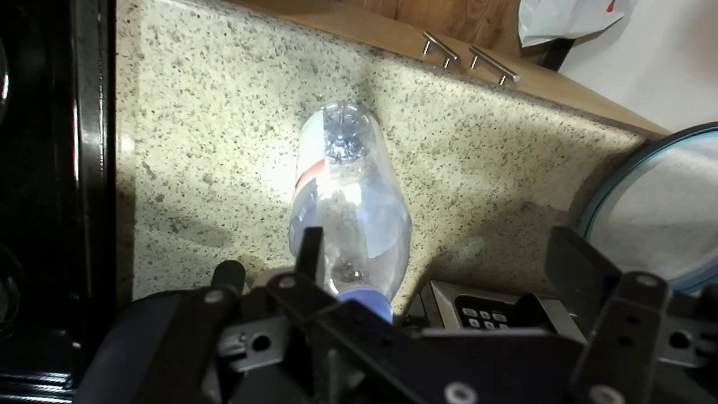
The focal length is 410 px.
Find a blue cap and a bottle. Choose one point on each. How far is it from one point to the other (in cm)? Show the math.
Blue cap: pixel (374, 296), depth ≈ 20.4 cm
Bottle: pixel (348, 201), depth ≈ 24.7 cm
Difference across the image ≈ 5.0 cm
Depth difference = 24.7 - 20.4 = 4.3 cm
Distance = √(difference across the image² + depth difference²) = √(5.0² + 4.3²) = 6.6 cm
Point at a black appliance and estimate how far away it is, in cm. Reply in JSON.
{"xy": [58, 303], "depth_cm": 42.3}
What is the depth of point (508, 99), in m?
0.42
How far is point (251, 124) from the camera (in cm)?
40.1
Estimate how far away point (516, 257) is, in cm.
51.8
